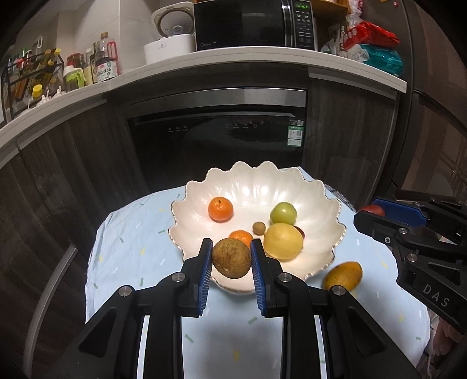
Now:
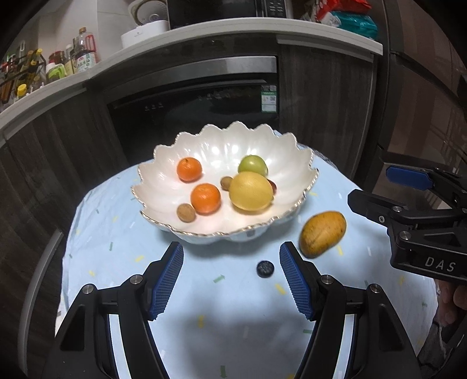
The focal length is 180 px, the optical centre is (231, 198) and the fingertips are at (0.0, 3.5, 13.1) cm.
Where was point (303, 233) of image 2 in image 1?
[327, 282]
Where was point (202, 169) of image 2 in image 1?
[233, 209]
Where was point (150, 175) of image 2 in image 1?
[183, 215]
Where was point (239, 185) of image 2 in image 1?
[276, 239]
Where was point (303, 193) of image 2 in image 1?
[332, 250]
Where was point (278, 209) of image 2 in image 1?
[307, 258]
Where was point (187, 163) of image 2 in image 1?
[220, 204]
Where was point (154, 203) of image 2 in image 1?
[190, 247]
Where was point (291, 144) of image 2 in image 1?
[319, 191]
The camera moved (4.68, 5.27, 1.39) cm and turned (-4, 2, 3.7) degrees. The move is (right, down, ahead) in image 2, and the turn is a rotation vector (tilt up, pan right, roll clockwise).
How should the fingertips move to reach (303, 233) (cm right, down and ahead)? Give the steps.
Same point in image 1: (327, 282)
Lens distortion: too large to triangulate
Estimated depth ≈ 20.8 cm
Right of the camera ≈ 8.9 cm
Down from the camera ≈ 4.4 cm
Offset = (right, down, depth) - fingertips = (8.9, 4.4, 20.8) - (0.0, 3.5, 13.1) = (8.9, 0.9, 7.7) cm
Between the fingers? no
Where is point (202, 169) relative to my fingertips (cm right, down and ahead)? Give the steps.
Same point in image 1: (233, 209)
Lens distortion: small
With the camera's turn undone = (233, 209) rotated by (4, -2, -3.7) degrees = (227, 196)
Disparity in y = 196 - 169 = 27 px
Pixels from centre = 196 - 198 = -2 px
Depth = (focal length · move down - pixels from centre · move ahead) / disparity = (180 · 5.27 - (-2) · 1.39) / 27 = (948.6 - (-2.78)) / 27 = 951.38 / 27 = 35.2 cm
Right of the camera ≈ -5.8 cm
Down from the camera ≈ -5.9 cm
Offset = (right, down, depth) - fingertips = (-5.8, -5.9, 35.2) - (0.0, 3.5, 13.1) = (-5.8, -9.4, 22.1) cm
Between the fingers? no
